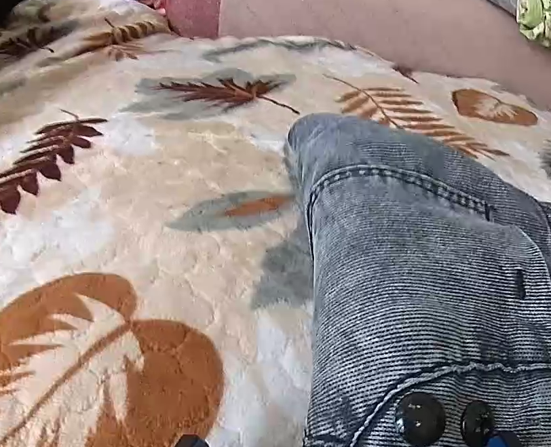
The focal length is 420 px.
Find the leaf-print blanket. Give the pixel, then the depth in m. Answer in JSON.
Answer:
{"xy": [40, 285], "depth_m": 0.174}

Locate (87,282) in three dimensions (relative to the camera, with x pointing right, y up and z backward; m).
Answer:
(-0.087, -0.022, -0.178)

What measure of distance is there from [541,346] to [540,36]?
0.578 m

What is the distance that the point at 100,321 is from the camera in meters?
0.161

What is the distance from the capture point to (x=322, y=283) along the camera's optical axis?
0.135m

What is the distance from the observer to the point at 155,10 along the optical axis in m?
0.578

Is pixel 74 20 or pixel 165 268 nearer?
pixel 165 268

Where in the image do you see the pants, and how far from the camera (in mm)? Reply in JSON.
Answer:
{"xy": [434, 339], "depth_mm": 104}

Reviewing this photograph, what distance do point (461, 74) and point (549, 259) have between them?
1.738 feet

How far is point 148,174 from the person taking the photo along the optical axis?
24.9 cm

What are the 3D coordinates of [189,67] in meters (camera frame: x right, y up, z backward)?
(-0.093, 0.167, -0.415)

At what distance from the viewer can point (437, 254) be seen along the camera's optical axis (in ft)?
0.420

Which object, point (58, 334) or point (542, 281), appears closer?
point (542, 281)

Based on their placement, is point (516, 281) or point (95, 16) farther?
point (95, 16)

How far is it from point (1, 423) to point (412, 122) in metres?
0.365

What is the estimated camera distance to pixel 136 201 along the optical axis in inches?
8.96

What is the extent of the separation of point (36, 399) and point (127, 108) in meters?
0.254

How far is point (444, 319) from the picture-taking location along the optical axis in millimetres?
110

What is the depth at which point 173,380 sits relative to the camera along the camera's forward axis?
0.142m
